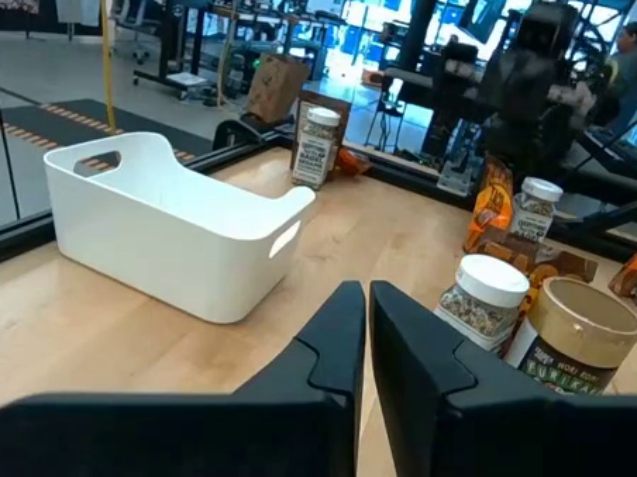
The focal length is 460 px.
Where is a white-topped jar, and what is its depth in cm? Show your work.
Location: (478, 306)
Edge pixels: (455, 283), (516, 317)
Span in pixels = √((516 - 455)² + (317 - 283)²) = 70 px
Physical span ≈ 4.2 cm
Distance from the camera = focal length · physical span / span in pixels = 460 · 4.2 / 70 = 27.6 cm
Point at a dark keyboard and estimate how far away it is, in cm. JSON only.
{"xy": [622, 159], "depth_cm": 95.4}
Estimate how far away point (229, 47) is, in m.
3.880
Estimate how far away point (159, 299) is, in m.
0.353
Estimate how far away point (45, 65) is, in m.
4.003
